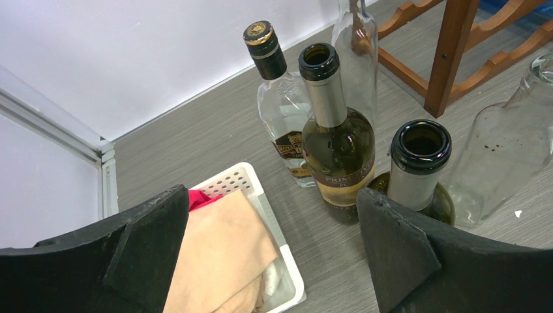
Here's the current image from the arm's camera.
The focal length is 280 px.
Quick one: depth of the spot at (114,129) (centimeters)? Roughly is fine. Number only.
68
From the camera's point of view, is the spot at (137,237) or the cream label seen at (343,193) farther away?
cream label seen at (343,193)
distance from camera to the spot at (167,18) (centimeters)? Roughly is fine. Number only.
54
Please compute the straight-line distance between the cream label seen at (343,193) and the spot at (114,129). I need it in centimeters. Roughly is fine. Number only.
60
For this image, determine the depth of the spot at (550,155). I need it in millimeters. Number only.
216
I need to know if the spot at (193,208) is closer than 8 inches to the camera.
no
